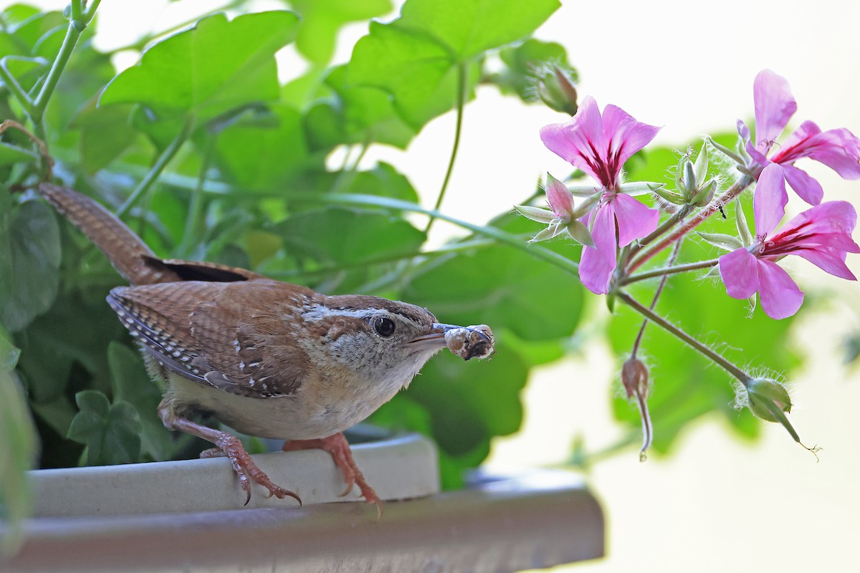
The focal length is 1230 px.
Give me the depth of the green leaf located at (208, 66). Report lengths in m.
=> approx. 0.35 m
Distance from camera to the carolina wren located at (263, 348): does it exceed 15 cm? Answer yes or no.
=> yes
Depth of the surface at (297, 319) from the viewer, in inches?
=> approx. 14 in
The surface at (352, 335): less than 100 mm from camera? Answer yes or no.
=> no
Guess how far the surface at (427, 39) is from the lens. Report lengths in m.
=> approx. 0.37 m
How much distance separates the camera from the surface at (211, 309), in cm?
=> approx. 34 cm
